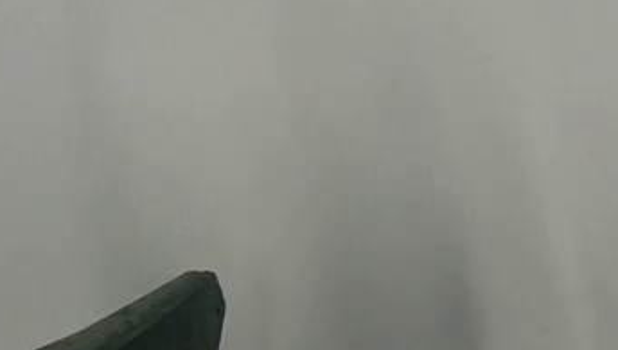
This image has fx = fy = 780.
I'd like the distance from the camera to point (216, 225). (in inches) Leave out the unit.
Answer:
8.1
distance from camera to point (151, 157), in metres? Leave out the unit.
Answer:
0.209
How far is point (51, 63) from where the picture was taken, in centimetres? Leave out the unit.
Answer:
21.3
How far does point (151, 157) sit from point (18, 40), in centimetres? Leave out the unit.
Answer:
4.5
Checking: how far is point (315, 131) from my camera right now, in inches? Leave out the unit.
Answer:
8.7
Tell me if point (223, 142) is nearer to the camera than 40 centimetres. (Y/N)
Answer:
Y
